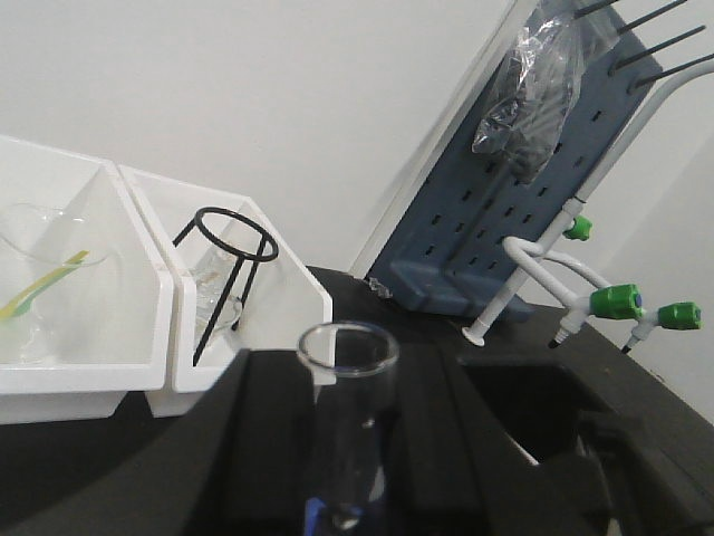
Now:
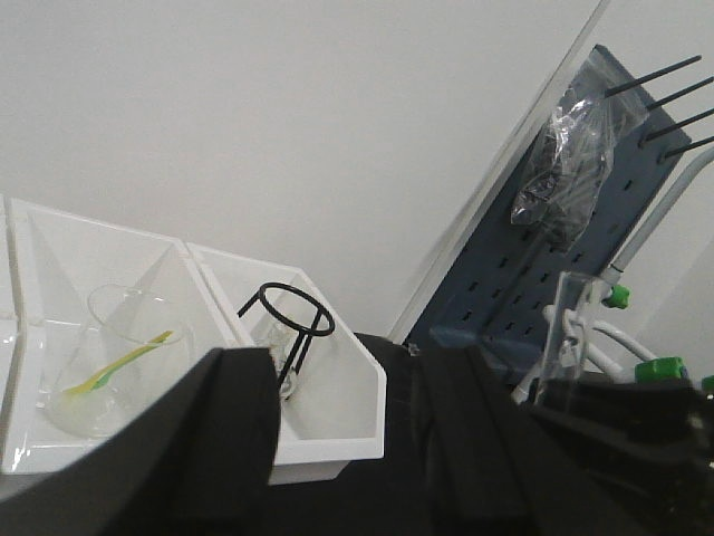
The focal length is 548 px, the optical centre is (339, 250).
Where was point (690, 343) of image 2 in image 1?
[651, 278]
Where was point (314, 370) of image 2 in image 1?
[261, 299]
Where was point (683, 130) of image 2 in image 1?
[654, 56]
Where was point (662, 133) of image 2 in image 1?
[632, 60]
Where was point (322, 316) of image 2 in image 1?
[267, 243]
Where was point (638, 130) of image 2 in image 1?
[608, 55]
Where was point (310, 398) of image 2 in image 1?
[257, 327]
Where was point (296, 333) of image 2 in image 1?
[235, 259]
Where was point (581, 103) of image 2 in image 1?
[549, 24]
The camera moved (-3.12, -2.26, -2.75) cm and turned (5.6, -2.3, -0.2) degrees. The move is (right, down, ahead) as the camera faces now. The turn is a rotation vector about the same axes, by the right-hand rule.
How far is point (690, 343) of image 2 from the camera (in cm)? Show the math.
In image 1: (651, 278)
Lens distortion: small
Without the rotation = (651, 278) rotated by (-5.6, 2.3, 0.2) degrees = (684, 335)
Parallax in y = 335 - 343 = -8 px, too small to triangulate
Estimated depth: about 136.5 cm
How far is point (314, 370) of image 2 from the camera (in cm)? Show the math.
In image 1: (261, 299)
Lens distortion: small
Without the rotation = (261, 299) rotated by (-5.6, 2.3, 0.2) degrees = (282, 353)
Parallax in x = 282 - 314 = -32 px
Pixels from centre = 282 - 339 = -57 px
Depth = (focal length * move right - pixels from centre * move ahead) / parallax = (548 * (-3.12) - (-57) * (-2.75)) / (-32) = (-1709.76 - 156.75) / (-32) = -1866.51 / (-32) = 58.3 cm
